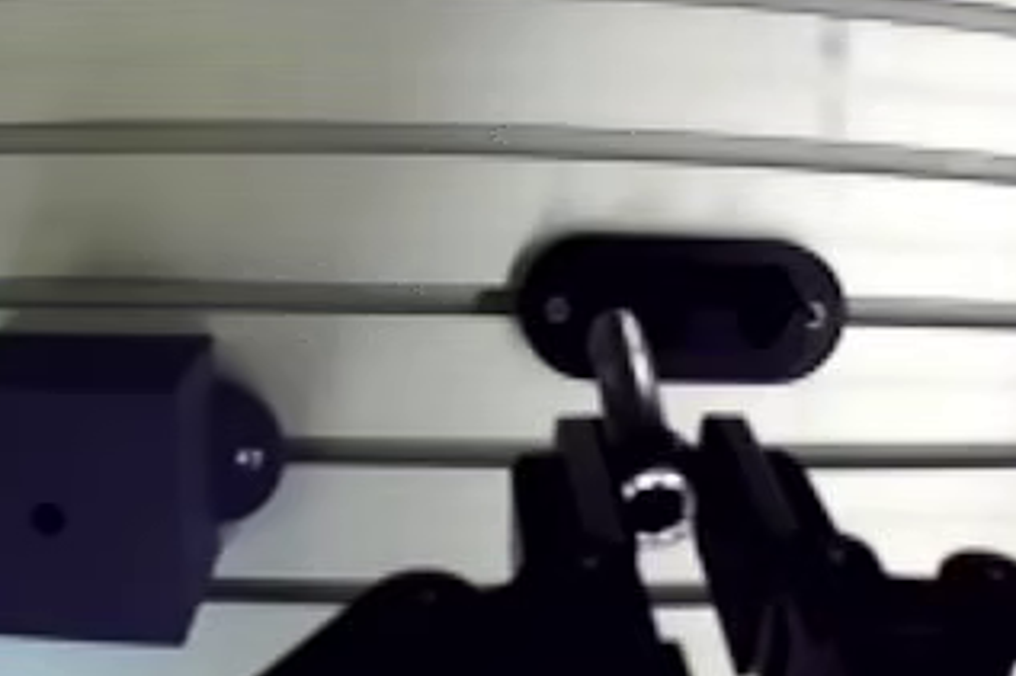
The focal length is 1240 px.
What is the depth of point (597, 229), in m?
0.379
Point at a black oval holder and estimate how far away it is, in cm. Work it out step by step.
Pixel: (684, 305)
Endpoints: (510, 300), (846, 316)
Size in the image = sqrt((846 - 510)^2 + (316 - 300)^2) = 336 px
Actual size: about 10.7 cm
Depth = focal length * actual size / size in the image = 1240 * 10.7 / 336 = 39.5 cm
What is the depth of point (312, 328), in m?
0.386
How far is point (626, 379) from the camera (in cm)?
19.3
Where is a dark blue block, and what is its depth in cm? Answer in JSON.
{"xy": [59, 488], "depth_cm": 32.2}
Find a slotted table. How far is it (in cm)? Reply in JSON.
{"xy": [366, 59], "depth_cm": 36.6}
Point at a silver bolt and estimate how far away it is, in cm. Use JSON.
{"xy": [629, 389], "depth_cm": 19.0}
